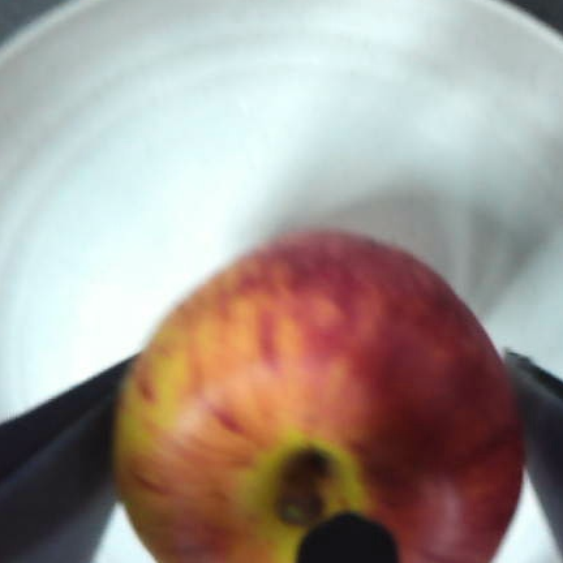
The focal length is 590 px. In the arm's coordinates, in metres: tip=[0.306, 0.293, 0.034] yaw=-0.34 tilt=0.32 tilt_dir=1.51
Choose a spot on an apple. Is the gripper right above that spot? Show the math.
Apple: pixel (318, 396)
Where the gripper would land: (339, 364)
Gap right in the picture ≈ 0.000 m
Gap up in the picture ≈ 0.008 m, after correcting for the viewing angle (in raw pixels, the point is below the landing spot)
Picture right, in the arm's axes = (cos(yaw), sin(yaw)) = (cos(-0.34), sin(-0.34)) = (0.943, -0.333)
Picture up, in the arm's axes = (-sin(yaw), cos(yaw)) = (0.333, 0.943)
Move = gap right × picture right + gap up × picture up = 0.000 × (0.943, -0.333) + 0.008 × (0.333, 0.943) = (0.003, 0.008) m
New position = tip + move = (0.306, 0.293) + (0.003, 0.008) = (0.309, 0.301) m
Length of the move = √(0.003² + 0.008²) = 0.009 m
Lined up (within 0.02 m)? 0.009 < 0.02, so yes
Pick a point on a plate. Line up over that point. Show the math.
Plate: pixel (175, 136)
Where the gripper would land: (339, 364)
Gap right in the picture ≈ -0.041 m
Gap up in the picture ≈ 0.052 m
Picture right, in the arm's axes = (cos(yaw), sin(yaw)) = (cos(-0.34), sin(-0.34)) = (0.943, -0.333)
Picture up, in the arm's axes = (-sin(yaw), cos(yaw)) = (0.333, 0.943)
Move = gap right × picture right + gap up × picture up = -0.041 × (0.943, -0.333) + 0.052 × (0.333, 0.943) = (-0.021, 0.063) m
New position = tip + move = (0.306, 0.293) + (-0.021, 0.063) = (0.285, 0.356) m
Length of the move = √((-0.021)² + 0.063²) = 0.066 m
Lined up before moving (within 0.02 m)? 0.066 ≥ 0.02, so no
